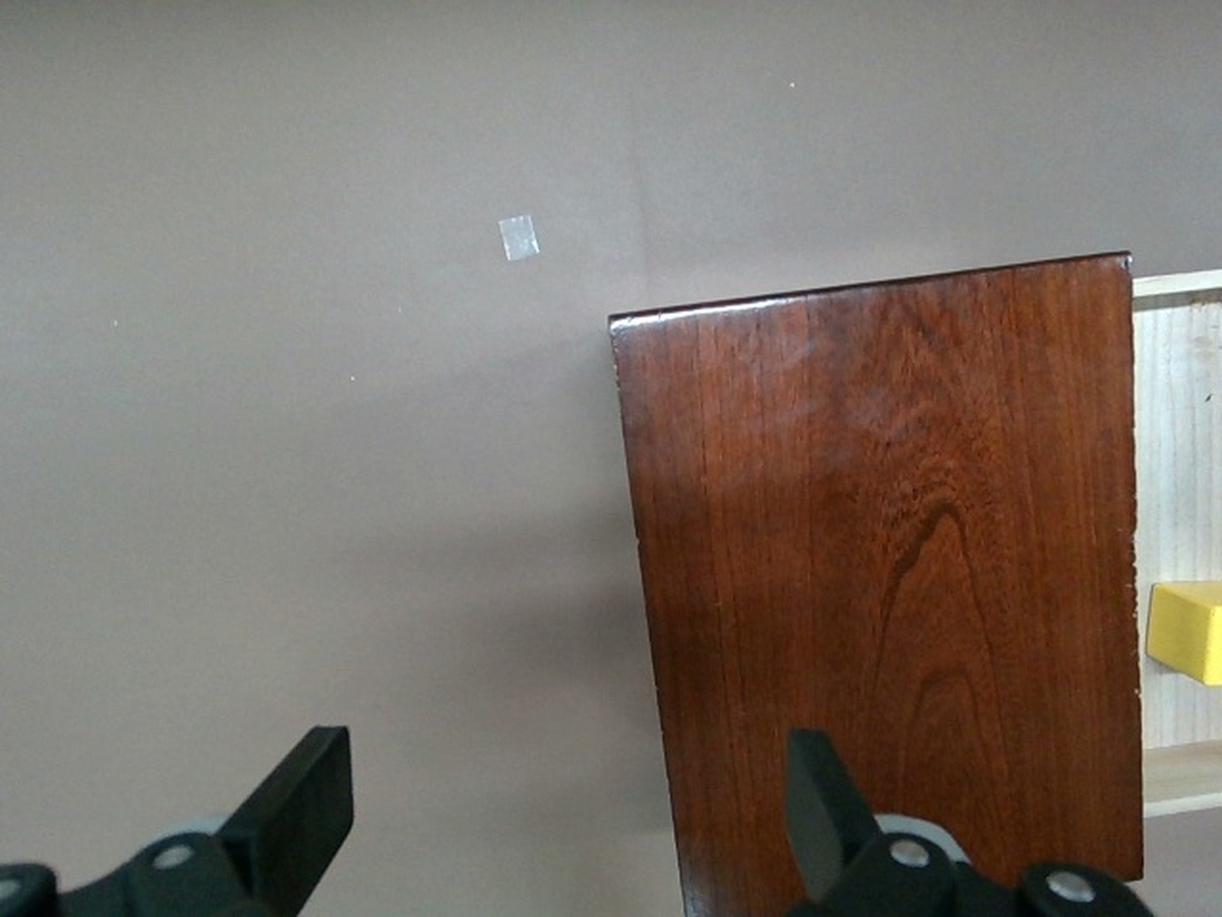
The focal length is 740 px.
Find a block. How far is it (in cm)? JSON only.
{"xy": [1188, 631], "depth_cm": 45.6}
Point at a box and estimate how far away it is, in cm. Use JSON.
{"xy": [896, 574], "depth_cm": 37.9}
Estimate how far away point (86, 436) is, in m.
0.57
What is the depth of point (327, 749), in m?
0.14
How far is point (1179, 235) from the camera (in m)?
0.56
